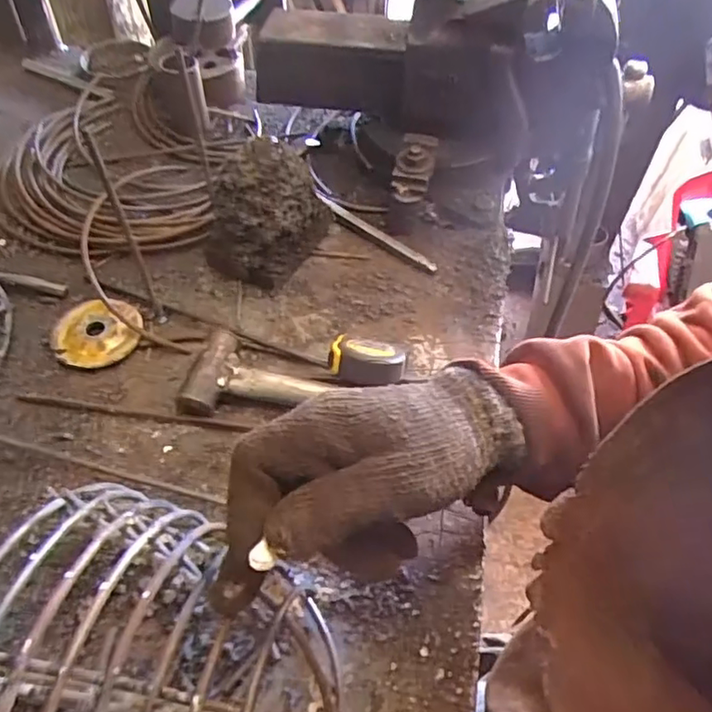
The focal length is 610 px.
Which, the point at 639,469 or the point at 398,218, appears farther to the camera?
the point at 398,218

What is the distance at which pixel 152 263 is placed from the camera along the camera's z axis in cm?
56.6

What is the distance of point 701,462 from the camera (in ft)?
0.78

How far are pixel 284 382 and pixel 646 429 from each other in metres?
0.30

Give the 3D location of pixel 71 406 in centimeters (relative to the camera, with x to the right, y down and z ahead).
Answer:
(-22.3, 4.0, 47.9)

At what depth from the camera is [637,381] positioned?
33.1 centimetres

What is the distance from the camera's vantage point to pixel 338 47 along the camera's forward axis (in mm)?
566

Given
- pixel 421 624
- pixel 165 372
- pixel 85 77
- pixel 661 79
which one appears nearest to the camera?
pixel 421 624

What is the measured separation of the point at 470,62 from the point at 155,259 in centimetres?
33.7

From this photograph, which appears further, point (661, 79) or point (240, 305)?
point (661, 79)

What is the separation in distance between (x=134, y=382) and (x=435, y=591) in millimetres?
287

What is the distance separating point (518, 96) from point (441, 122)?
78 millimetres

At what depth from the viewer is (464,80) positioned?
0.57 meters

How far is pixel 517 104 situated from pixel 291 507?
48.6cm

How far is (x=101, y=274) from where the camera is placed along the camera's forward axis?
0.56 metres

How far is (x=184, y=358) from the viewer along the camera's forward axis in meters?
0.52

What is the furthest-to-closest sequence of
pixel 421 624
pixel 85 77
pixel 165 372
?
1. pixel 85 77
2. pixel 165 372
3. pixel 421 624

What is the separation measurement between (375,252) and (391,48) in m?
0.19

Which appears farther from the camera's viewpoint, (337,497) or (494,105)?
(494,105)

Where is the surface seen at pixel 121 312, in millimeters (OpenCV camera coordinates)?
(-204, -38, 530)

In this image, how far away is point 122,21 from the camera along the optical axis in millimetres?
1370

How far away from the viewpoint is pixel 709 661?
0.823 feet

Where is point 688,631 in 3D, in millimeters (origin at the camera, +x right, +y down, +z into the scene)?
(146, 121, 268)
